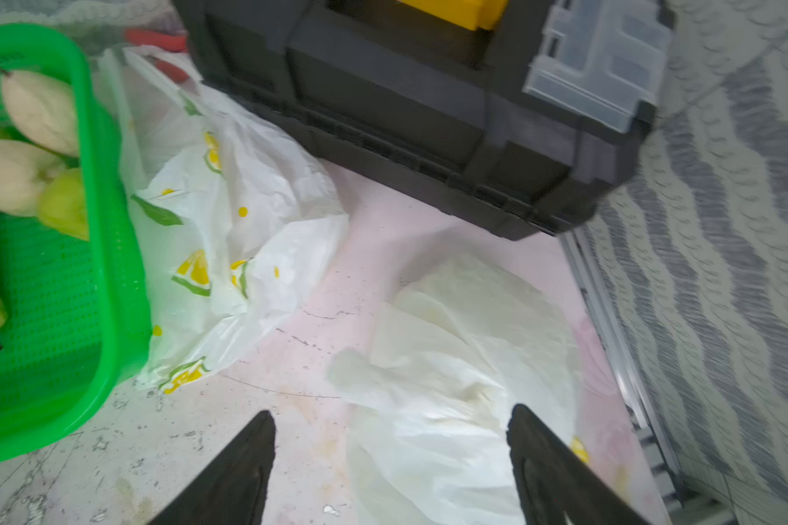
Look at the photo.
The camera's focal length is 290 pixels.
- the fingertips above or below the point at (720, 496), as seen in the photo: Above
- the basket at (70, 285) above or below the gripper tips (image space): Above
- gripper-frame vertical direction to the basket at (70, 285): Down
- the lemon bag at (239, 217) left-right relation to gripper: Left
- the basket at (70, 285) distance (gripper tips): 43 cm
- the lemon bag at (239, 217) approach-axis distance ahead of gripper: 24 cm
